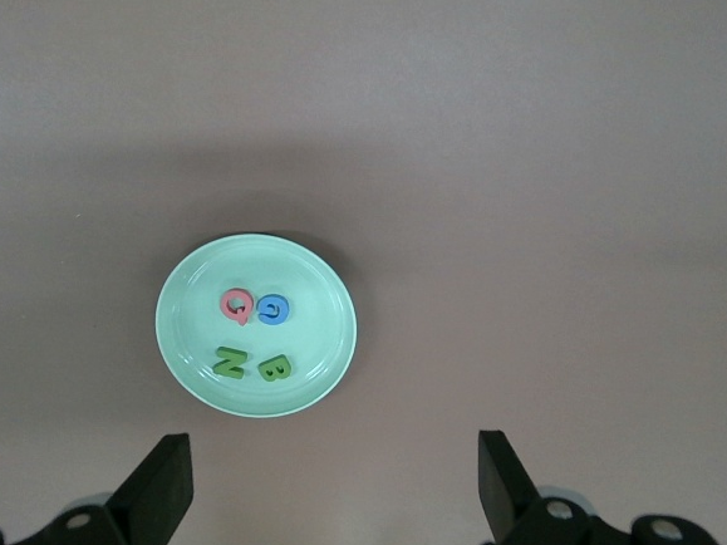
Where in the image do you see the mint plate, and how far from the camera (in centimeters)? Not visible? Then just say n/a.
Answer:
x=195, y=324, 50 centimeters
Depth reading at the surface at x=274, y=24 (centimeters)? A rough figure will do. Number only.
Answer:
42
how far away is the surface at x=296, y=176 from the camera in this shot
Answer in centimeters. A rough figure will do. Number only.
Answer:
46
